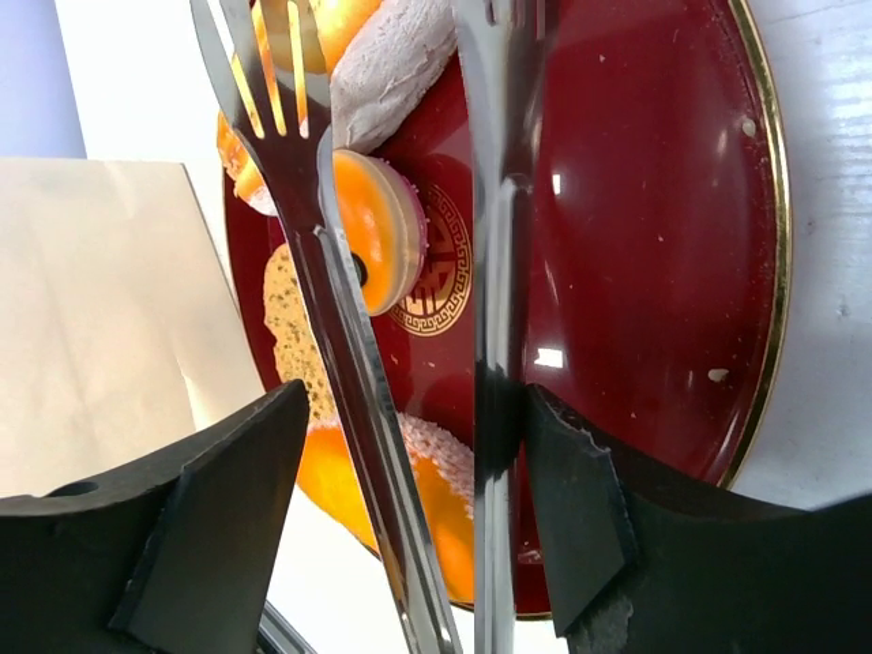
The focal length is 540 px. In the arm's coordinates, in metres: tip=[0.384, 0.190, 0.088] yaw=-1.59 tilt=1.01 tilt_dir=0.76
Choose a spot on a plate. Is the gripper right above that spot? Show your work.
Plate: pixel (661, 271)
Going straight down, the gripper lands at: (413, 394)
Offset right in the image ≈ 0.035 m
Offset up in the image ≈ 0.033 m
Image right, in the arm's axes = (cos(yaw), sin(yaw)) = (cos(-1.59), sin(-1.59)) = (-0.019, -1.000)
Image up, in the arm's axes = (-sin(yaw), cos(yaw)) = (1.000, -0.019)
Move = offset right * image right + offset up * image up = 0.035 * (-0.019, -1.000) + 0.033 * (1.000, -0.019) = (0.032, -0.036) m
Target = tip + move = (0.384, 0.190) + (0.032, -0.036) = (0.416, 0.154) m
Distance to move = sqrt(0.032^2 + (-0.036)^2) = 0.048 m
Lined up (within 0.02 m)? 0.048 >= 0.02, so no
